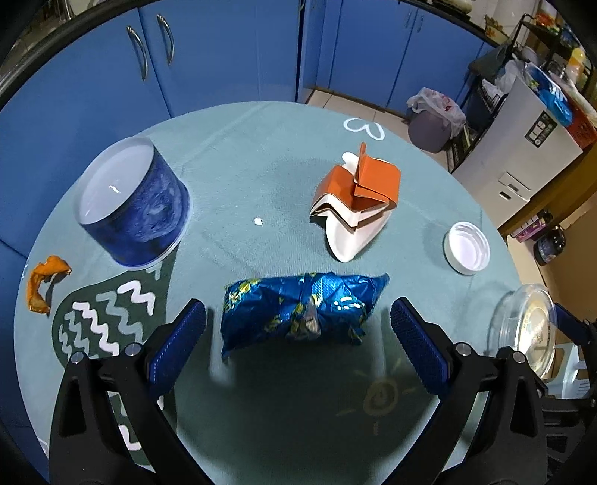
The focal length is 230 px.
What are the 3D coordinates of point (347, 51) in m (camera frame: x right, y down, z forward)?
(0.271, -1.043, 0.933)

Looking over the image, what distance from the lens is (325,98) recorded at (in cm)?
121.4

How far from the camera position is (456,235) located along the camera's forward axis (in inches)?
5.53

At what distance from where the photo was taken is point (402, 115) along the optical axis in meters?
1.16

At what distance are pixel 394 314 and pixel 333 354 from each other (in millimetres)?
40

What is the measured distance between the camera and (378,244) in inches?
5.74

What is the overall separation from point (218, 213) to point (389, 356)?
0.14 m

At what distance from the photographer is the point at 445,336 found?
72mm

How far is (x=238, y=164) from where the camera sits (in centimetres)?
17.2

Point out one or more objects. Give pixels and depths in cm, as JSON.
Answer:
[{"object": "white crumb", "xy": [258, 221], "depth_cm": 14.9}, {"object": "crumpled blue foil wrapper", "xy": [298, 309], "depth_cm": 10.3}, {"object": "white cap", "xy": [466, 252], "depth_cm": 13.6}, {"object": "teal tablecloth", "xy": [261, 167], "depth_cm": 17.1}, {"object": "folded orange-and-white carton", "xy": [358, 198], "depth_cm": 13.3}, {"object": "blue tub", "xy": [130, 201], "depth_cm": 9.6}]

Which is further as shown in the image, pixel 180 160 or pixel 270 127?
pixel 270 127

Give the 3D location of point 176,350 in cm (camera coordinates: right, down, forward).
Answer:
(-4.9, 4.5, 7.6)

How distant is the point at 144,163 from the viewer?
0.10 metres

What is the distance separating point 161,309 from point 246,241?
0.234 ft

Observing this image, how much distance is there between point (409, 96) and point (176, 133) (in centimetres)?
134.2

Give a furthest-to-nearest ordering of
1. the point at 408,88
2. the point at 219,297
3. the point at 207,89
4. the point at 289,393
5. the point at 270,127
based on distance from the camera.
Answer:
the point at 408,88 > the point at 207,89 > the point at 270,127 > the point at 219,297 > the point at 289,393

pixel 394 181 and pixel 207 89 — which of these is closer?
pixel 394 181

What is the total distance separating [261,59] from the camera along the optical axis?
555mm
